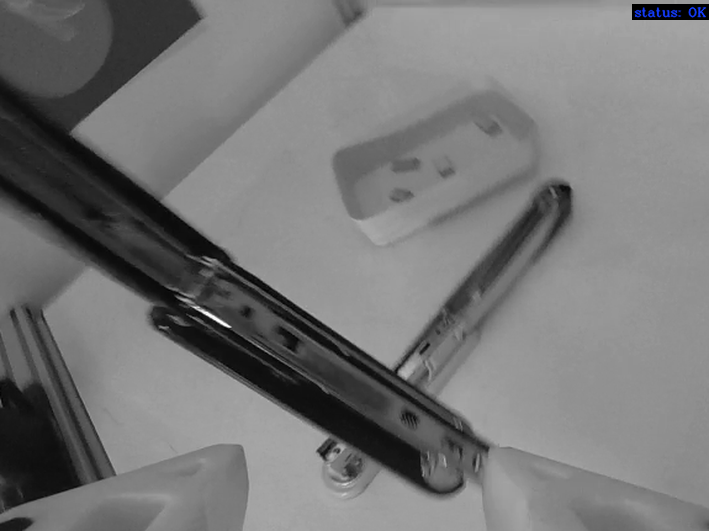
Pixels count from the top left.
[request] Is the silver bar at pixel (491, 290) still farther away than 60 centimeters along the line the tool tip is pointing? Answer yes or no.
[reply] no
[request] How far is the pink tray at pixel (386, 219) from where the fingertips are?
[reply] That's about 34.8 centimeters.
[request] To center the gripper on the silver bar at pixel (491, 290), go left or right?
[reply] Right, I think.
